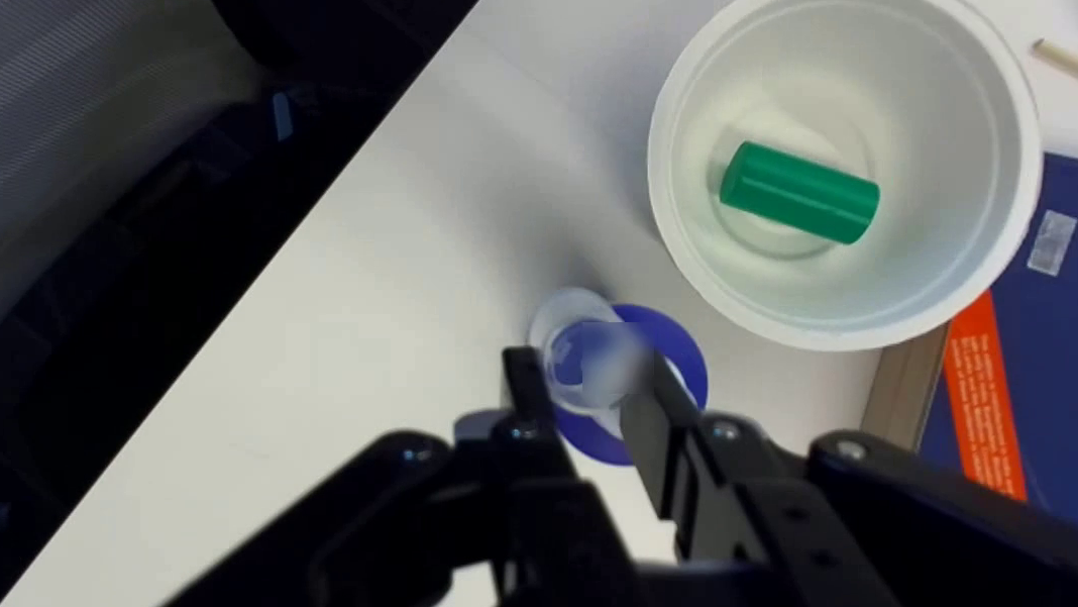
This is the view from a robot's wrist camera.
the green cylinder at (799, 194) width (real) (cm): 3.0
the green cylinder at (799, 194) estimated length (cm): 6.7
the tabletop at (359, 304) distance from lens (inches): 14.8
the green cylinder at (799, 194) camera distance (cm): 33.3
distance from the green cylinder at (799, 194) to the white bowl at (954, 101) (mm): 75
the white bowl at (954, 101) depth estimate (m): 0.324
